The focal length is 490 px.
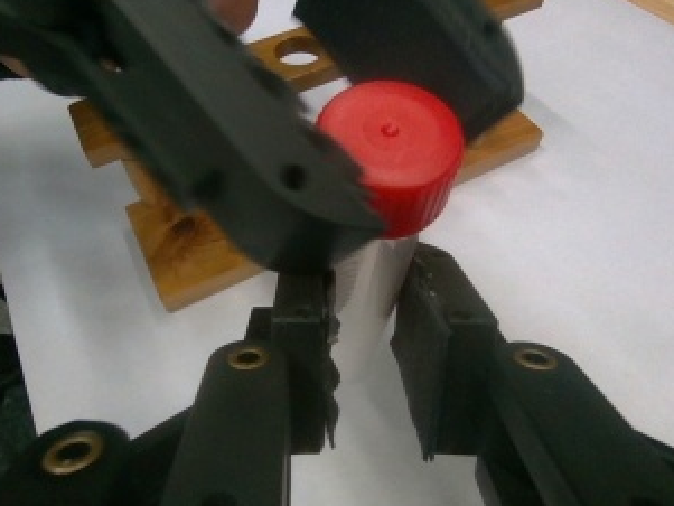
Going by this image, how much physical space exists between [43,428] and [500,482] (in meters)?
0.21

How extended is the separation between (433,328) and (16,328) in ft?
0.77

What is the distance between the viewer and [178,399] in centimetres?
21.6

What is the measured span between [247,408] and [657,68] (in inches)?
16.17

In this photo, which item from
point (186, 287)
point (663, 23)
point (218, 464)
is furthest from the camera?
point (663, 23)

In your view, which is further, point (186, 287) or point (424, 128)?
point (186, 287)

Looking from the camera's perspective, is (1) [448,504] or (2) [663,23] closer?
(1) [448,504]

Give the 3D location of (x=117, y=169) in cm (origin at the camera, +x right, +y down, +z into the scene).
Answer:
(-13.8, -5.3, 30.1)

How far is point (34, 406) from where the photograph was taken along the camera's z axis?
21.2cm

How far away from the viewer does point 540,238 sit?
0.885 ft

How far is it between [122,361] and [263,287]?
0.08m

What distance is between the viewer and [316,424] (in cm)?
8.0

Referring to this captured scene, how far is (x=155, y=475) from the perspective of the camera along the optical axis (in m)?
0.06

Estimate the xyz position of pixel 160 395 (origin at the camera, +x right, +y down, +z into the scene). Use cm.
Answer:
(-8.0, 6.4, 21.6)

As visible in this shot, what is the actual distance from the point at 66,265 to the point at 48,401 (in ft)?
0.25

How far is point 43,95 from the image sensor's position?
0.34 metres

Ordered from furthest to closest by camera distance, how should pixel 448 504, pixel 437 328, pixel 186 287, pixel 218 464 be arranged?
pixel 186 287, pixel 448 504, pixel 437 328, pixel 218 464

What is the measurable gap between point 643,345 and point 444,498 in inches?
4.78

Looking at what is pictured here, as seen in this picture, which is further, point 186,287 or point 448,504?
point 186,287

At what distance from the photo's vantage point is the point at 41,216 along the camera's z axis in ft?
0.91

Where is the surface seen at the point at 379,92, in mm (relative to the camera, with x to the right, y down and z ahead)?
(5, -18, 56)

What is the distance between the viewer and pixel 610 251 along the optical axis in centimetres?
26.5

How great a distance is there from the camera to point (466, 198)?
286 mm
